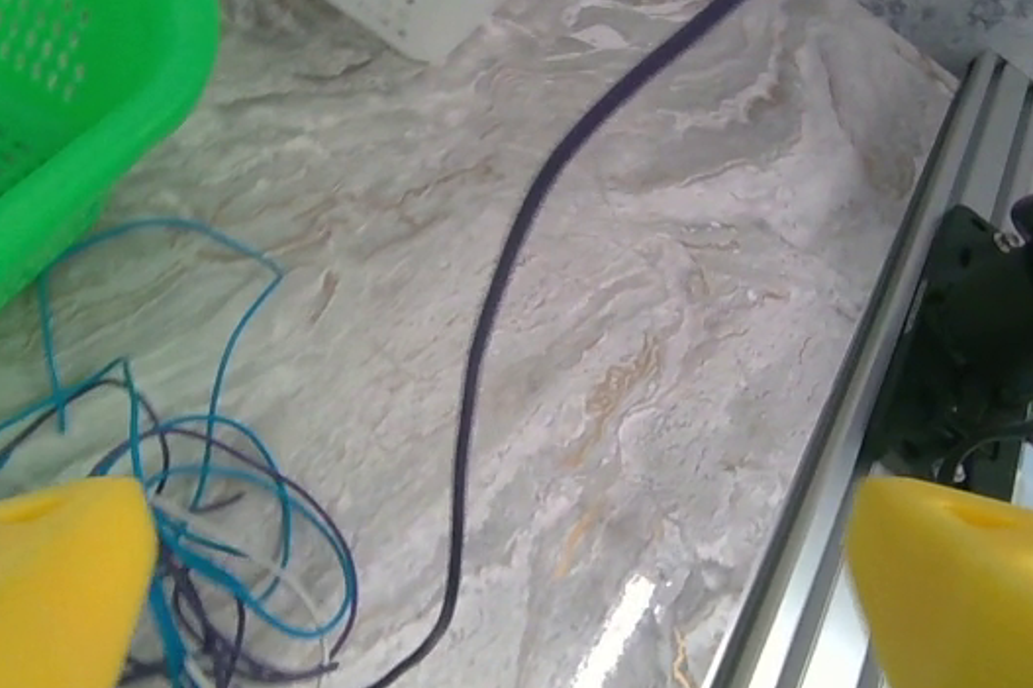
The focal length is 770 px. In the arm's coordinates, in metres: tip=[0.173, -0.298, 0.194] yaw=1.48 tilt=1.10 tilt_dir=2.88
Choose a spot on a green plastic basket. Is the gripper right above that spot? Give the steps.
Green plastic basket: pixel (34, 16)
Where the gripper would land: (306, 678)
Gap right in the image ≈ -0.130 m
Gap up in the image ≈ 0.191 m
Image right, in the arm's axes = (cos(yaw), sin(yaw)) = (cos(1.48), sin(1.48)) = (0.091, 0.996)
Image up, in the arm's axes = (-sin(yaw), cos(yaw)) = (-0.996, 0.091)
Move = gap right · image right + gap up · image up = -0.130 · (0.091, 0.996) + 0.191 · (-0.996, 0.091) = (-0.202, -0.112) m
New position = tip + move = (0.173, -0.298) + (-0.202, -0.112) = (-0.029, -0.410) m
Length of the move = √((-0.202)² + (-0.112)²) = 0.231 m
Lined up (within 0.02 m)? 0.231 ≥ 0.02, so no
